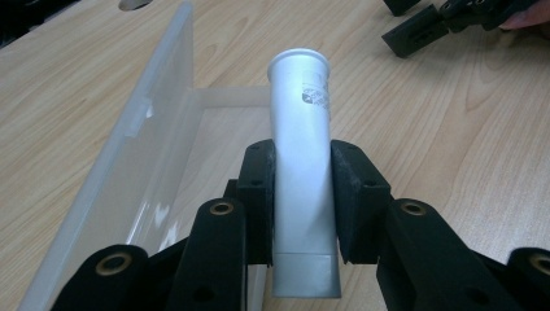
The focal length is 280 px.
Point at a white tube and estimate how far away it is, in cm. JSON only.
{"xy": [306, 279], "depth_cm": 7.8}
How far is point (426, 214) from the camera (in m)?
0.069
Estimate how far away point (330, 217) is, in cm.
8.5
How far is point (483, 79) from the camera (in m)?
0.203
